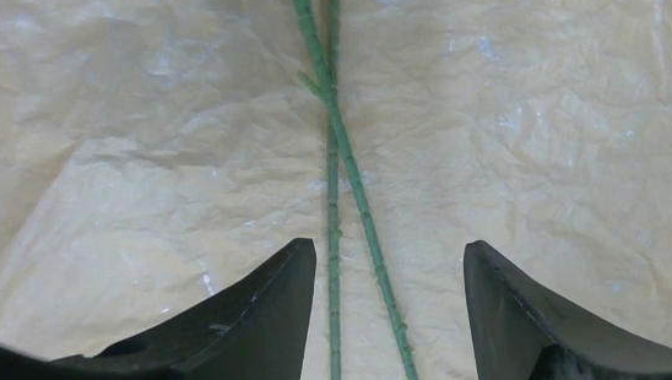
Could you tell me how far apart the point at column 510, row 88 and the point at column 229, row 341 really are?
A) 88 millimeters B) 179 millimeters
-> B
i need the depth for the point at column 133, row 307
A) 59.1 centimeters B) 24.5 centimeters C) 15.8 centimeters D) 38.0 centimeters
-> B
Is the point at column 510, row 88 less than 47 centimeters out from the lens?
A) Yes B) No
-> A
